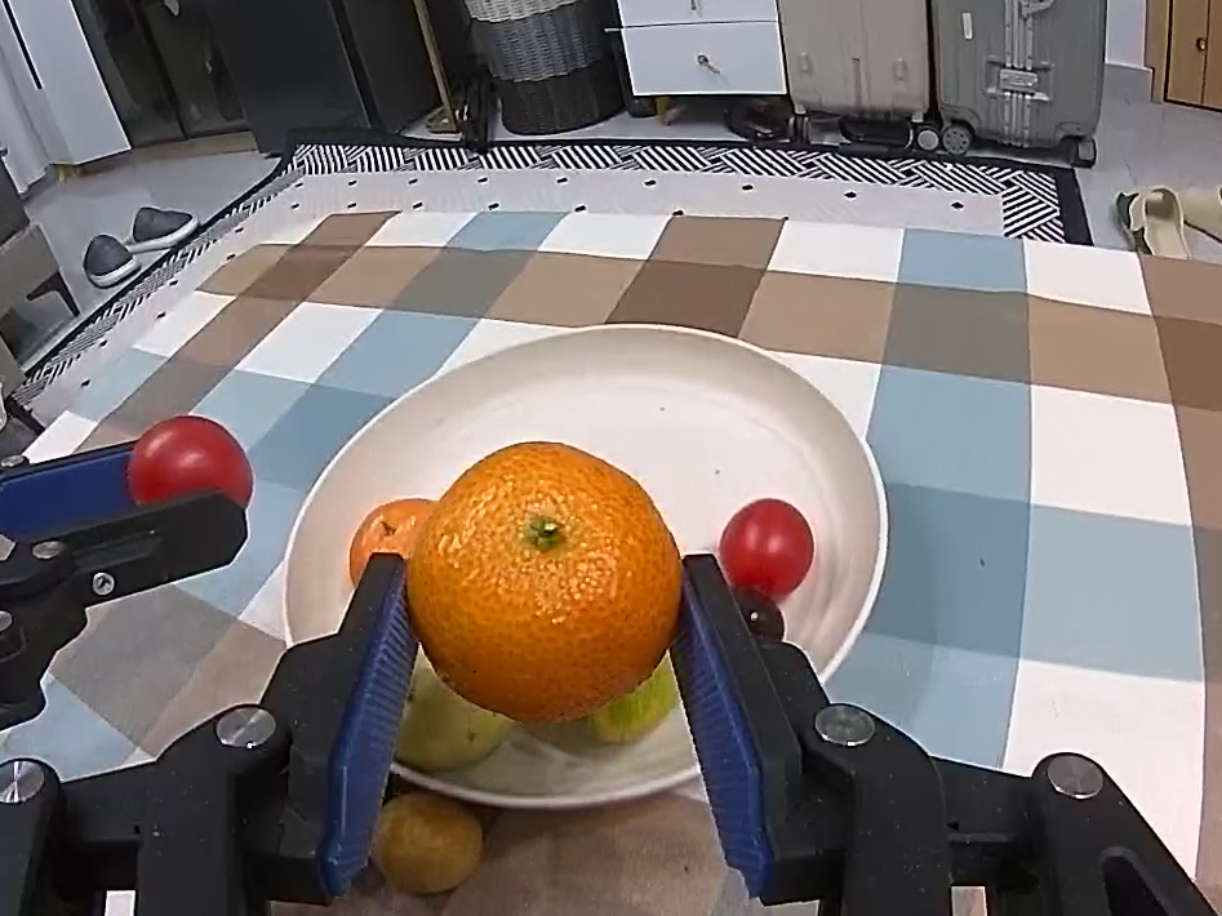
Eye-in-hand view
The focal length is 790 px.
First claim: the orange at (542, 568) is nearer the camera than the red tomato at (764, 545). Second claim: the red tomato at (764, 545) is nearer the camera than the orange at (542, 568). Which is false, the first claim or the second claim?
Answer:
the second claim
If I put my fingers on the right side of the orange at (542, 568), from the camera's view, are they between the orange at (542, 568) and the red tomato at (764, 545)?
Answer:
yes
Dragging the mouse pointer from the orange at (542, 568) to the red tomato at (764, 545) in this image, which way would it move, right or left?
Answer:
right
